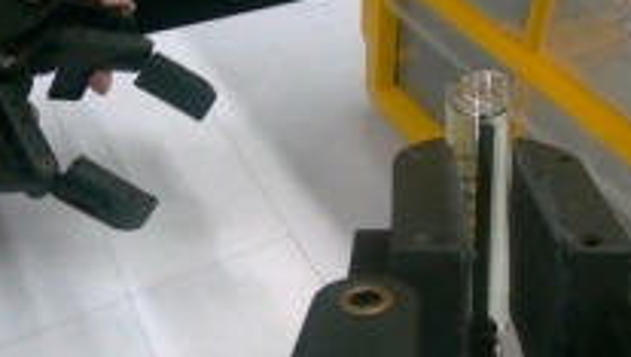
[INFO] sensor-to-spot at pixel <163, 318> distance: 35.5 cm.
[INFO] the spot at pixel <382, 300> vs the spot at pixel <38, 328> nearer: The spot at pixel <382, 300>.
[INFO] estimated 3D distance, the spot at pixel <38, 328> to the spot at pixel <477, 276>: 31.3 cm.
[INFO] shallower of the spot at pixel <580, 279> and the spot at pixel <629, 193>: The spot at pixel <580, 279>.
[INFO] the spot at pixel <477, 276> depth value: 9.0 cm.
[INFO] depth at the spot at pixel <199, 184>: 42.8 cm.
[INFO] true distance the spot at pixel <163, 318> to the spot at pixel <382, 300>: 30.2 cm.
